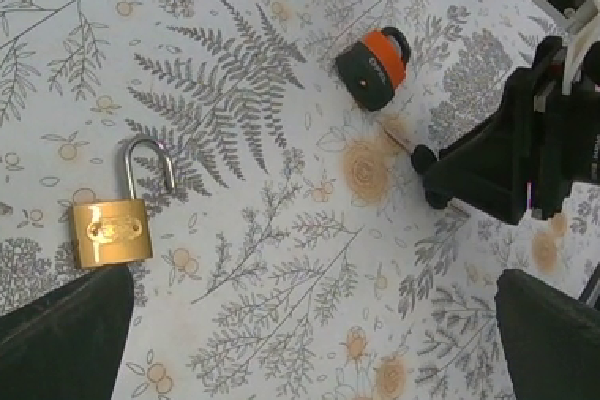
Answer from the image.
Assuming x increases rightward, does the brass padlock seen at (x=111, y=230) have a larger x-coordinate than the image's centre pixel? no
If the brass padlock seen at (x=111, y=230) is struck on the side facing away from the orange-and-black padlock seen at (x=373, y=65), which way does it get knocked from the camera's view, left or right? right
